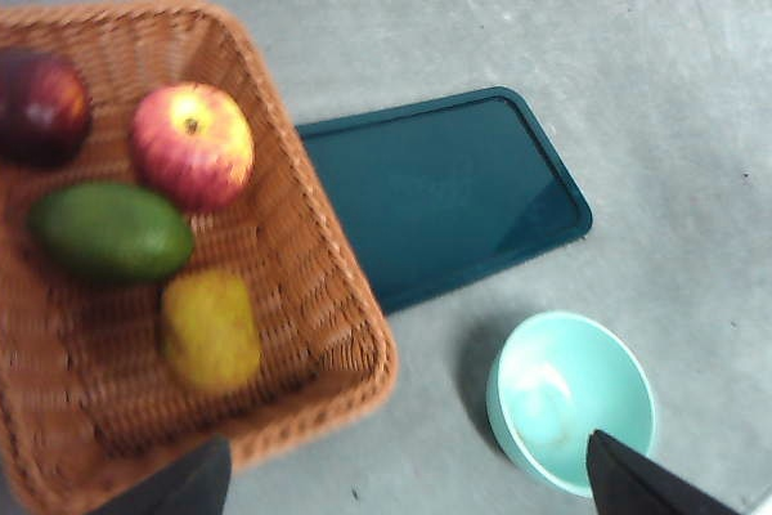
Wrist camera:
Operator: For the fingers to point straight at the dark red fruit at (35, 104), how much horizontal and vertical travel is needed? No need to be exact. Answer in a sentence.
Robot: The end effector points straight at the dark red fruit at (35, 104) after shifting 8 inches to the left and 3 inches up.
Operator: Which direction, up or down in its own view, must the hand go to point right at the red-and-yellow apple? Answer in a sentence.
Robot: To point straight at the red-and-yellow apple, the robot's hand shifts in its camera picture up.
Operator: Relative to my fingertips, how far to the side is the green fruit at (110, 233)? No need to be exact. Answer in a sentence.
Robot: To be in line with the green fruit at (110, 233), the fingertips should slide 6 inches to the left.
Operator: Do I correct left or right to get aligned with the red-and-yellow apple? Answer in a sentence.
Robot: Relative to the end effector, the red-and-yellow apple falls on the left.
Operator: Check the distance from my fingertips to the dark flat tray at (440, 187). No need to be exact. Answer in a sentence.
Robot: The distance separating the dark flat tray from the fingertips is 15 inches.
